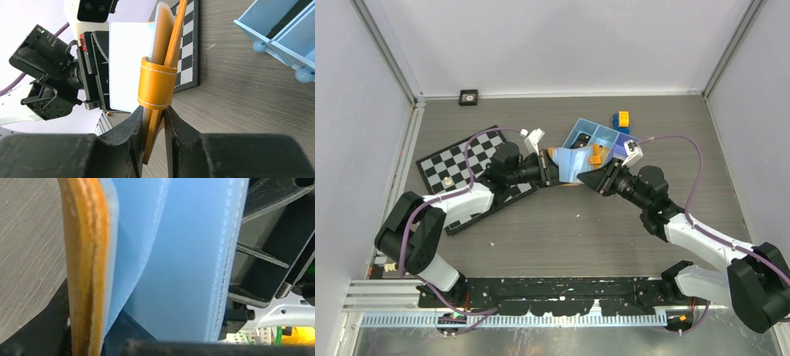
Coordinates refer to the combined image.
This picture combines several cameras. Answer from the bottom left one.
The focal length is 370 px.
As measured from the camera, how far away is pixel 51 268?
15.07 inches

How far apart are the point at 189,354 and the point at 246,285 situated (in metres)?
0.166

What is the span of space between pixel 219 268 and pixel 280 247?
10.8 cm

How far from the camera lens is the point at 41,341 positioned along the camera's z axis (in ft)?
0.262

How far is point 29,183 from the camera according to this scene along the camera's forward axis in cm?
36.4

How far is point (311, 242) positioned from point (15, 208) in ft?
0.841

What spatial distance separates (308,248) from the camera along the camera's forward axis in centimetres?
20.9

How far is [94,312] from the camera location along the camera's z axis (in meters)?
0.069

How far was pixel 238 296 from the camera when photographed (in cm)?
18.9

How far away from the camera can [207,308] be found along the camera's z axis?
100 mm

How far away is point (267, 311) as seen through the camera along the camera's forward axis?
1.561ft

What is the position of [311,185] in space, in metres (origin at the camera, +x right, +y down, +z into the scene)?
(0.066, -0.036, 0.174)

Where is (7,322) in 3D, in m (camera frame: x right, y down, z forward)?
(-0.132, 0.050, 0.317)

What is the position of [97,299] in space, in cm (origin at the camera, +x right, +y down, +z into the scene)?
(-1.1, 0.6, 6.8)

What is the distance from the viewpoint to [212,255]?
9.3cm
